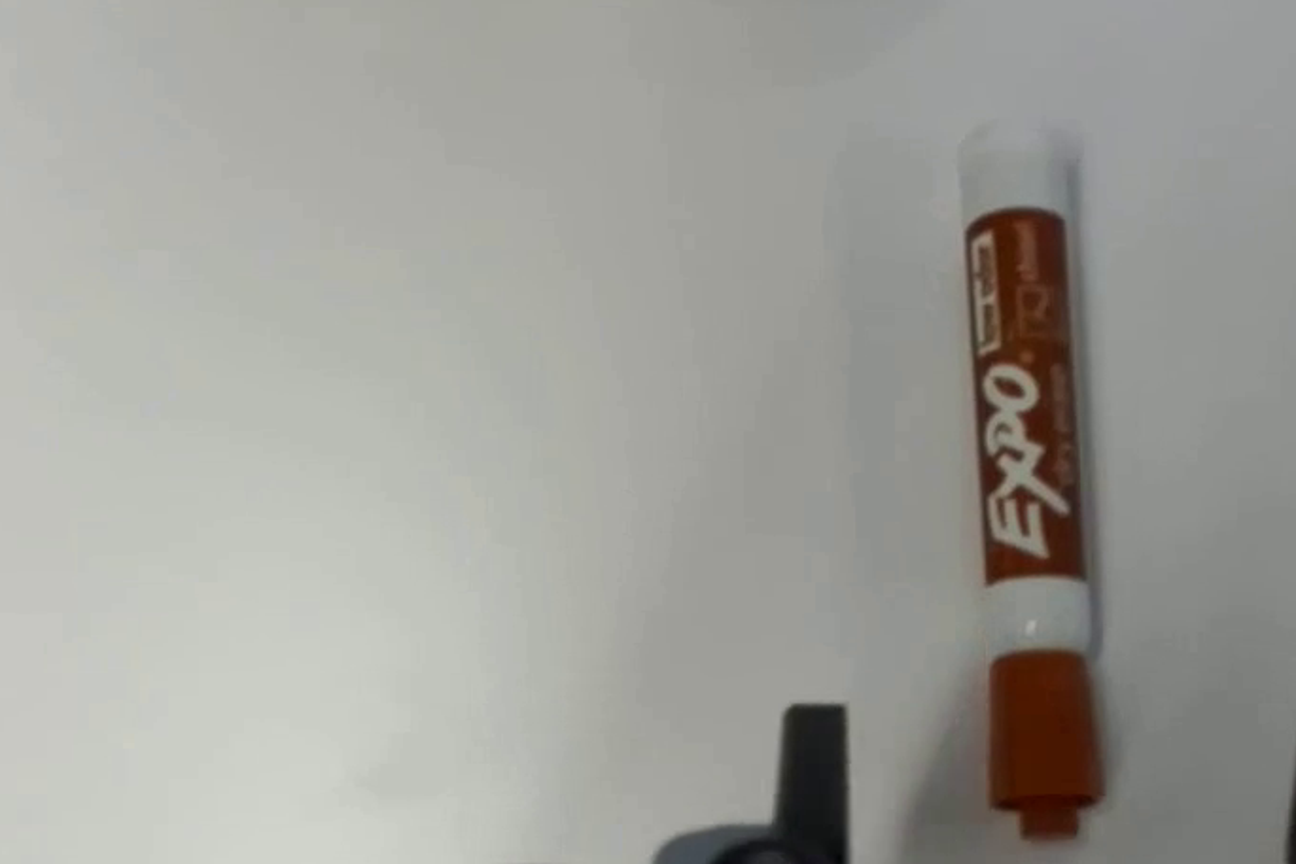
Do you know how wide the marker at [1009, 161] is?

About 0.6 inches.

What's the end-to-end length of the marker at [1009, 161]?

About 4.9 inches.

